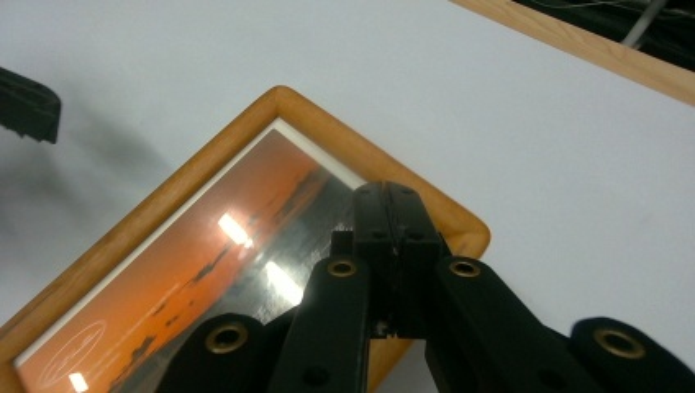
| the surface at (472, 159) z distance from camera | 22.1 cm |
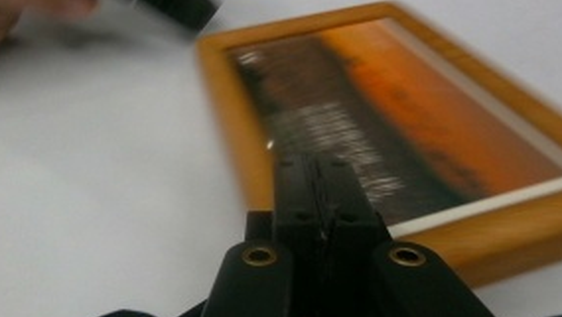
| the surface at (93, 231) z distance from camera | 18.4 cm |
